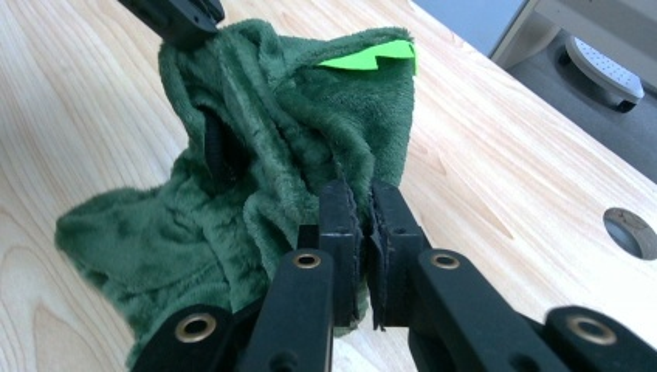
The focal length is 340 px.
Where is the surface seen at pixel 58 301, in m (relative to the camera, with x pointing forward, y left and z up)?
(0.184, 0.148, -0.064)

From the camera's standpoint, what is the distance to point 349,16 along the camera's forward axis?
0.398m

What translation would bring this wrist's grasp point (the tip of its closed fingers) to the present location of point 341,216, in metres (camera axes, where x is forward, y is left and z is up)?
(-0.027, 0.005, -0.001)

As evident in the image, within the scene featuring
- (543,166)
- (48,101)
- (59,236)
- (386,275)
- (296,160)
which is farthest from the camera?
(543,166)

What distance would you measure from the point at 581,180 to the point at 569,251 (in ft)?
0.291

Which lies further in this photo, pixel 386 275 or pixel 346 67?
pixel 346 67

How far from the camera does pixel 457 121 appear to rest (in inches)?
12.93

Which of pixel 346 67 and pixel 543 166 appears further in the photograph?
pixel 543 166

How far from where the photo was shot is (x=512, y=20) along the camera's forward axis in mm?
1163

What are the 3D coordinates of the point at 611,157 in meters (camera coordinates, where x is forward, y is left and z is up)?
(0.341, -0.289, 0.029)

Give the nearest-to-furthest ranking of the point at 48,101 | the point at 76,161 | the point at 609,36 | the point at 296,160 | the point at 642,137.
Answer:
1. the point at 296,160
2. the point at 76,161
3. the point at 48,101
4. the point at 609,36
5. the point at 642,137

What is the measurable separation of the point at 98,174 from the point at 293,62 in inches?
6.77

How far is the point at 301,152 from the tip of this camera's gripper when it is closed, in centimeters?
3.3

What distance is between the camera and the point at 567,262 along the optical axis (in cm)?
26.1

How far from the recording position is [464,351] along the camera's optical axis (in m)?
0.051

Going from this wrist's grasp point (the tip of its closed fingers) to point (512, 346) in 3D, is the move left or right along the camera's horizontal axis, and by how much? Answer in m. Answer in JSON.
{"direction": "right", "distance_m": 0.018}

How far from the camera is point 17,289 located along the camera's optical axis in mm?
184

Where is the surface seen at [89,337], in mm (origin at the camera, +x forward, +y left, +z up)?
(177, 127, -81)

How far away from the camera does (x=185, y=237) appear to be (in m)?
0.191

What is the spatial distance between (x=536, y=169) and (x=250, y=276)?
0.277 meters

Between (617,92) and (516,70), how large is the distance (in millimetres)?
398

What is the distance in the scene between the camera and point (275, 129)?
0.447ft

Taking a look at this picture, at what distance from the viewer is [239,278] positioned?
17.9cm

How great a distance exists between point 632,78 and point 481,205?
163.6 centimetres

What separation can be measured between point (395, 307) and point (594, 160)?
1.183 feet

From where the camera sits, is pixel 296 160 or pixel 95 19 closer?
pixel 296 160

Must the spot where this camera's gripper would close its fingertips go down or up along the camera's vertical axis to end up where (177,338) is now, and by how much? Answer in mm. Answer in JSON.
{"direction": "down", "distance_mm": 18}
